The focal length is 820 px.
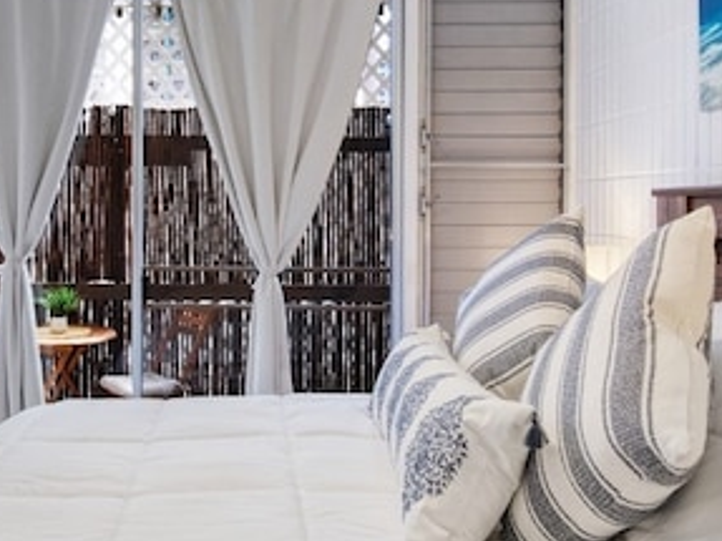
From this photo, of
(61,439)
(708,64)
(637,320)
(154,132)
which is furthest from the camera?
(154,132)

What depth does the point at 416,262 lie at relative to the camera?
3.42 meters

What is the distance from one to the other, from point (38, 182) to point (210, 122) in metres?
0.76

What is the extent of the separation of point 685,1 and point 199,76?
175 cm

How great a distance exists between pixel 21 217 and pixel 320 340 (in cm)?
137

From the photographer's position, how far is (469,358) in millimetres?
1830

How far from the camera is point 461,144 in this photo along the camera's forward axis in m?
3.47

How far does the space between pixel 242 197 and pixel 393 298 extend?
30.4 inches

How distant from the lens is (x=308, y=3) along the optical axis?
3.27m

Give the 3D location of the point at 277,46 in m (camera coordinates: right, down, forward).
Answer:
(-0.35, -0.91, 3.29)

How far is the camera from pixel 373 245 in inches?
140

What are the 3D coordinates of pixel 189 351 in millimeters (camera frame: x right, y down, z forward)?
(-754, 347, 3540)

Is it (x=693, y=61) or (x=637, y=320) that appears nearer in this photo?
(x=637, y=320)

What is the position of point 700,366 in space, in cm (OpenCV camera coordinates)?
(47, 13, 126)

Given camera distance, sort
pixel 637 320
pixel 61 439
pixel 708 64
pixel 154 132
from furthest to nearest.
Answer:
pixel 154 132, pixel 708 64, pixel 61 439, pixel 637 320

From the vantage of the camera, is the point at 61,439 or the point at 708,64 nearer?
the point at 61,439

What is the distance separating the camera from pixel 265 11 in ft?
10.6

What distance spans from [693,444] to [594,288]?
433 millimetres

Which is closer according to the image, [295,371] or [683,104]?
[683,104]

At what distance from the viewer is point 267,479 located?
167 cm

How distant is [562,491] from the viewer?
128 centimetres

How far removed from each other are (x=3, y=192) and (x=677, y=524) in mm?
2819

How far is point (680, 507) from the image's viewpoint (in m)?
1.27
